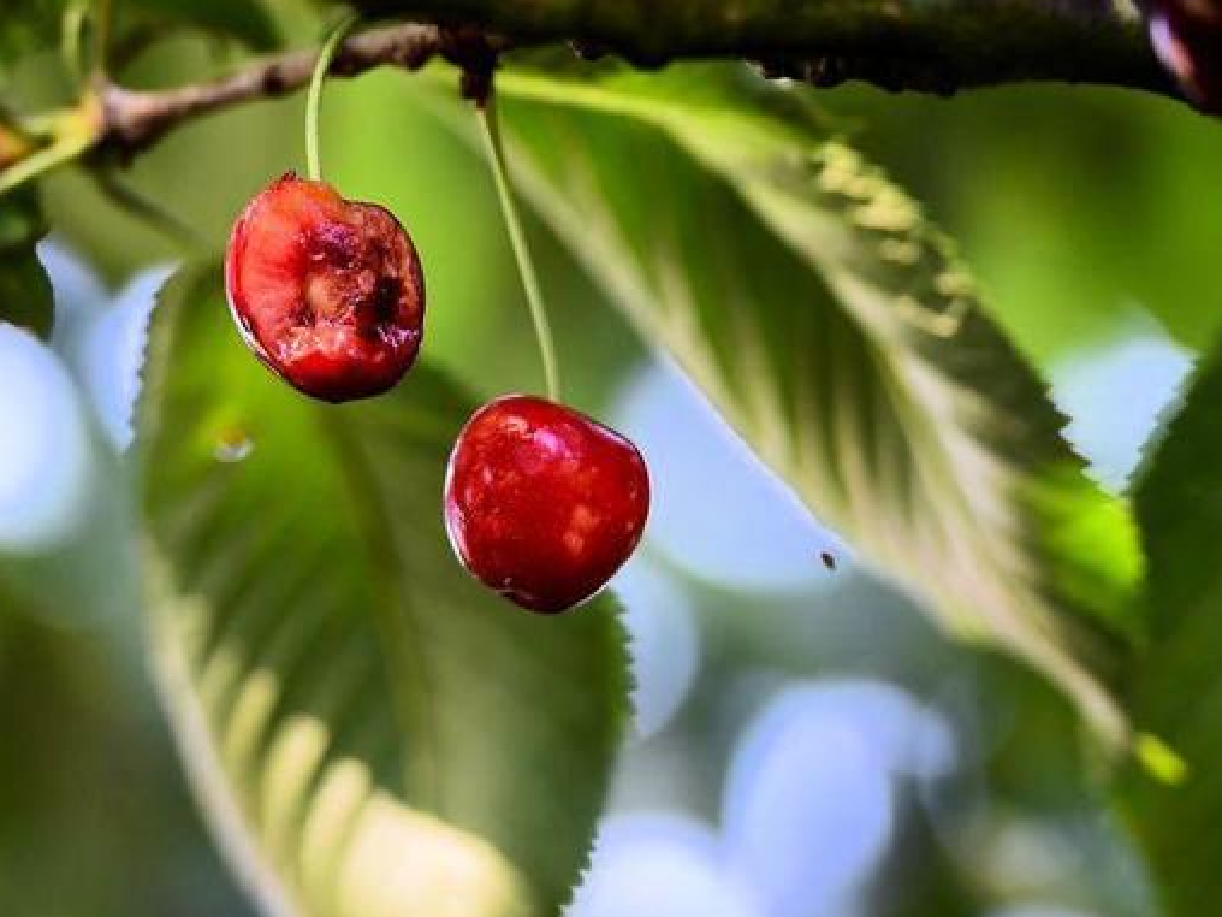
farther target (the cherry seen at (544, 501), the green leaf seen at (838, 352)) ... The green leaf.
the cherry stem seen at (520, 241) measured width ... 0.2cm.
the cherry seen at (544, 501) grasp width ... 2.0cm.
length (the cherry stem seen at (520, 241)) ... 2.8cm.
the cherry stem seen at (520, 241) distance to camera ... 34.0cm.
